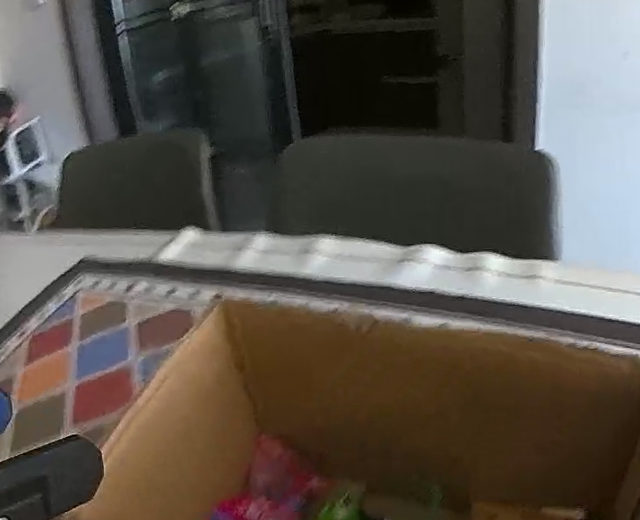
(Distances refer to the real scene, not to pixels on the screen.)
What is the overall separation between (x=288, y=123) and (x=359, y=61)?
1.880 meters

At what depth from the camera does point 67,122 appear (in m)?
1.892

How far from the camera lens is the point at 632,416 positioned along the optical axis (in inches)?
8.31

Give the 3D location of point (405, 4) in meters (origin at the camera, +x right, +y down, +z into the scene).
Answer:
(0.447, -1.621, 3.121)

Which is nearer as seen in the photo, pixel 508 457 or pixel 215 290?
pixel 508 457

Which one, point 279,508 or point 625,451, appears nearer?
point 625,451

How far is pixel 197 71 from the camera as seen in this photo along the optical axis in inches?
67.19

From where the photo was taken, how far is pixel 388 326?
250 mm

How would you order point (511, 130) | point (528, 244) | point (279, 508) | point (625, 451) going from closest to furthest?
point (625, 451)
point (279, 508)
point (528, 244)
point (511, 130)

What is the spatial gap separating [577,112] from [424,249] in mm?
767

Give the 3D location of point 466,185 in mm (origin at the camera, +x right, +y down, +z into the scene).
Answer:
(167, -91, 619)

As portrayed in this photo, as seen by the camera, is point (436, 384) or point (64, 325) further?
point (64, 325)

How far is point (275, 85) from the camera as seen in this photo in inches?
61.63

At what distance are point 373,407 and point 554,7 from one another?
3.620 feet

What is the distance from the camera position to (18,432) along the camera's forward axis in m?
0.459

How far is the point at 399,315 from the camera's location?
1.689 ft

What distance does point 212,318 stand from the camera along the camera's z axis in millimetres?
282

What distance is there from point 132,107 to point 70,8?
0.465 meters

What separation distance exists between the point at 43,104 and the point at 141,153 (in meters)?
1.332

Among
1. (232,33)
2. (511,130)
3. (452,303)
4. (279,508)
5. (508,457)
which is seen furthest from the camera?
(232,33)

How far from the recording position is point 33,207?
77.05 inches

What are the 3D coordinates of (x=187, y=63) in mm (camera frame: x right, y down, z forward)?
(-459, -666, 1710)

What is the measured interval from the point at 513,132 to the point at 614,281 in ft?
2.664
